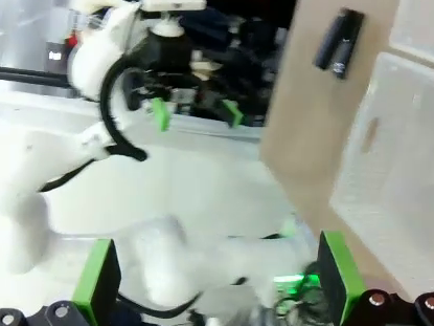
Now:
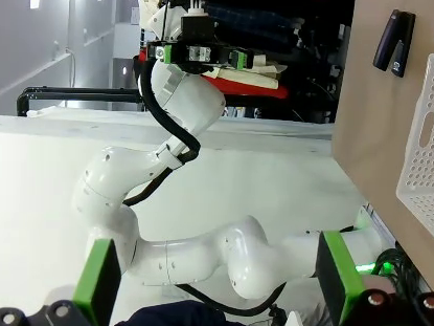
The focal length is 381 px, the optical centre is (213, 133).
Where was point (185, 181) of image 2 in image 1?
[103, 174]
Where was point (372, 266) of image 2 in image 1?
[301, 277]
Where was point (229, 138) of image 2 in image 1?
[154, 133]
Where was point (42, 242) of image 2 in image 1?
out of view
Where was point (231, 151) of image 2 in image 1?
[155, 146]
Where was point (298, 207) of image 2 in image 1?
[220, 208]
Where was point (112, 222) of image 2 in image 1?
[19, 212]
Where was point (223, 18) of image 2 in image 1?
hidden
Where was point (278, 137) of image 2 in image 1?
[205, 136]
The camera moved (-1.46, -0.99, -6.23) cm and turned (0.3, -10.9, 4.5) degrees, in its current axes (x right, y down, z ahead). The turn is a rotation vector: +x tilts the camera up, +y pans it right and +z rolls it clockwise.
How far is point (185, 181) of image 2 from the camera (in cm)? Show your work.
Match in image 1: (103, 174)
Lens distortion: small
With the camera's turn undone = (103, 174) rotated by (-0.3, 10.9, -4.5) degrees = (182, 180)
Parallax in x = 182 - 185 = -3 px, too small to triangulate
Depth by eye ≈ 191.3 cm
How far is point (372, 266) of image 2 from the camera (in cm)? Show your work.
Match in image 1: (301, 277)
Lens distortion: too large to triangulate
Depth by eye ≈ 84.2 cm
